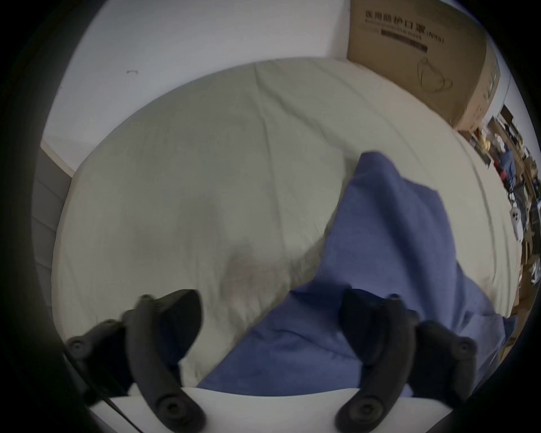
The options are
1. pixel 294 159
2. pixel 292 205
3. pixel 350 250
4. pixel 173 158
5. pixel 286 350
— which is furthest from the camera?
pixel 173 158

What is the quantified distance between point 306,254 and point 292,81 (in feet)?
1.26

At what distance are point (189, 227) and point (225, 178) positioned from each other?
0.07 meters

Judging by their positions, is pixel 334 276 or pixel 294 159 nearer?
pixel 334 276

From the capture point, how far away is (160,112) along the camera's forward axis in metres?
0.31

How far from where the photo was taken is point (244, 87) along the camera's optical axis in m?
0.29

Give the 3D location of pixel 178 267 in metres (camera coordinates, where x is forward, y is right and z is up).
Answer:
(0.133, -0.090, -0.049)

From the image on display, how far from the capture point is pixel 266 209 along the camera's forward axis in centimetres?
15.0

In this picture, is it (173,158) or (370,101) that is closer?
(173,158)

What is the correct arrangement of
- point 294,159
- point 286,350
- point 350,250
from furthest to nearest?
1. point 294,159
2. point 350,250
3. point 286,350

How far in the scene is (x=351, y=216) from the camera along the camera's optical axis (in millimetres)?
136

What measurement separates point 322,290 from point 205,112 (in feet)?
1.11

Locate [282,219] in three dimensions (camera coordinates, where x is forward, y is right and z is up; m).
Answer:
(0.144, 0.011, -0.002)

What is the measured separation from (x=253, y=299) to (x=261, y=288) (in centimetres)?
1.1

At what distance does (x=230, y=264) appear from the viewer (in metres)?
0.13

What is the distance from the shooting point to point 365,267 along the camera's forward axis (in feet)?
0.37

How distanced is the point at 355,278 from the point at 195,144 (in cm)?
25.8

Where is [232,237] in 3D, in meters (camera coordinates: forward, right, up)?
(0.141, -0.035, -0.019)

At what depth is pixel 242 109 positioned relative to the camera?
23.7cm

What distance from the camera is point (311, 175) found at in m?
0.16

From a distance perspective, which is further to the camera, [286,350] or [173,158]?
[173,158]

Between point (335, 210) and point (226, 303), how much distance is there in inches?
4.99

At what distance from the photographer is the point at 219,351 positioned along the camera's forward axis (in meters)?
0.10
